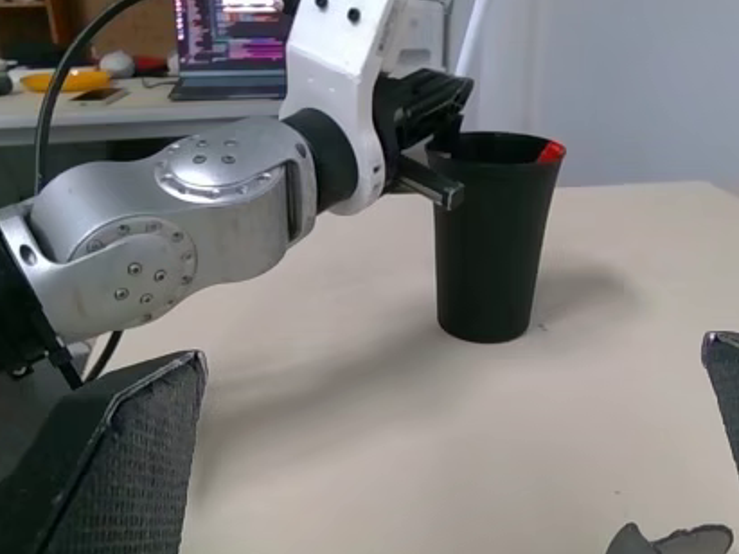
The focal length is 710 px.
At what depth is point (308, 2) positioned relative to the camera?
31.6cm

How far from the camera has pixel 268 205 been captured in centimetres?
29.6

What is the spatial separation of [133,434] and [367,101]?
26.3 centimetres

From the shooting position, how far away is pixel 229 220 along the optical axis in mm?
287

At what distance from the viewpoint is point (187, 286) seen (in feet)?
0.963

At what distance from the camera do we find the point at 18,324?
0.266 metres

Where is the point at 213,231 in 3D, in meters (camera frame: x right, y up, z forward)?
(-0.062, 0.018, 0.286)

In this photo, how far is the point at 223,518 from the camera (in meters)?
0.306

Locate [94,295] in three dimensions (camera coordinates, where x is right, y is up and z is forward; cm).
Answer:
(-10.5, -0.8, 27.2)

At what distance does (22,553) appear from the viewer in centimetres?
5.7

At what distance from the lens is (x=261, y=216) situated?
295mm

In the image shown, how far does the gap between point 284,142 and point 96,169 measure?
0.076 metres

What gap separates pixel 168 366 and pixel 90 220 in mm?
192

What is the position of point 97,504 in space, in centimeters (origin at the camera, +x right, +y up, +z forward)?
(-2.6, -2.2, 6.6)

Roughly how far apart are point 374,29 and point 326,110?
43 millimetres

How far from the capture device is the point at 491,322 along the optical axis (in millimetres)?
431
